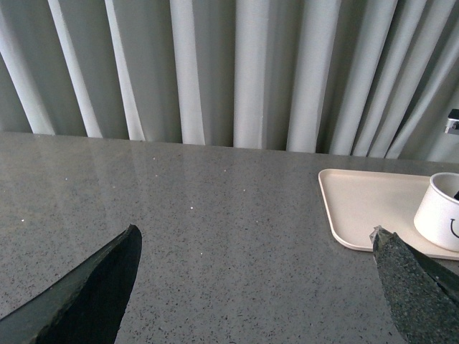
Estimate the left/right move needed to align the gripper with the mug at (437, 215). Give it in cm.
Around 30.2 centimetres right.
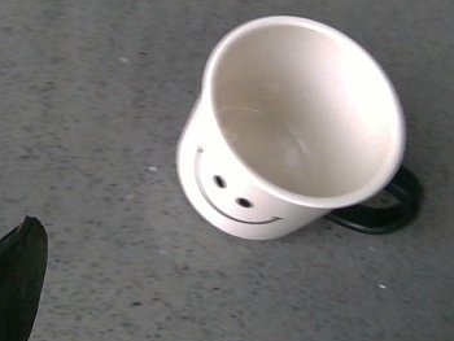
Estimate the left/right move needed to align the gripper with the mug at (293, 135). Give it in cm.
Around 4.6 centimetres right.
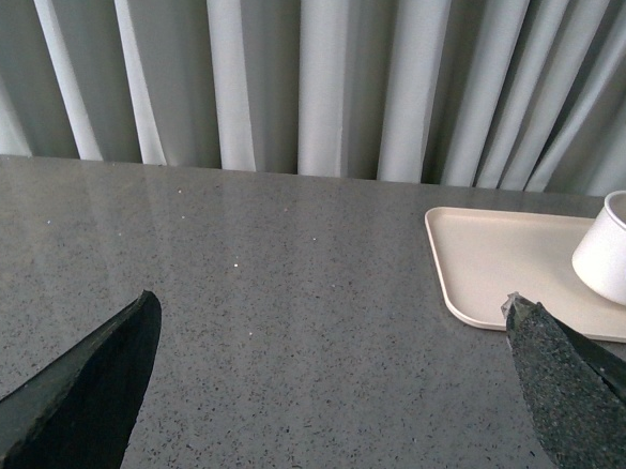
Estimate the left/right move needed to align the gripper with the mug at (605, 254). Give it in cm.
Around 30.5 centimetres right.
